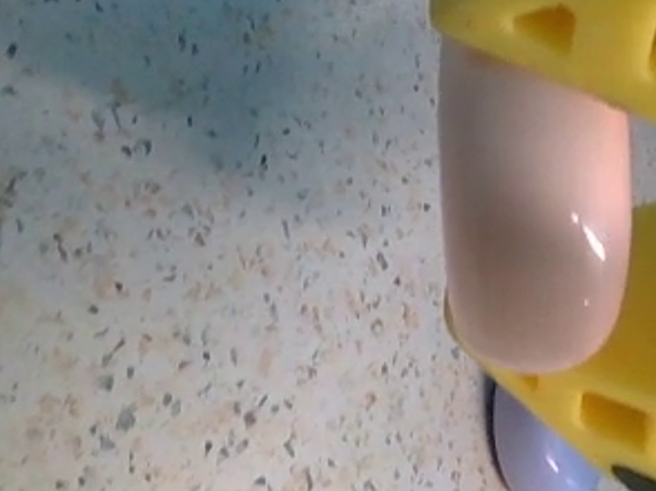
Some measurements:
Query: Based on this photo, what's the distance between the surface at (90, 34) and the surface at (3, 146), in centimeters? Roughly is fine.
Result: approx. 3 cm
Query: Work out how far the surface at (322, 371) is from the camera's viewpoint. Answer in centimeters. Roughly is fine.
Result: approx. 18 cm
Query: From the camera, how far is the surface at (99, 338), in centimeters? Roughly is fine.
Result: approx. 14 cm
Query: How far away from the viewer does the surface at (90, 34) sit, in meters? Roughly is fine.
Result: approx. 0.14 m
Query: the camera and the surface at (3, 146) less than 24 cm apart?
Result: yes
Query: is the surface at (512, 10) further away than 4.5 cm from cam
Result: yes
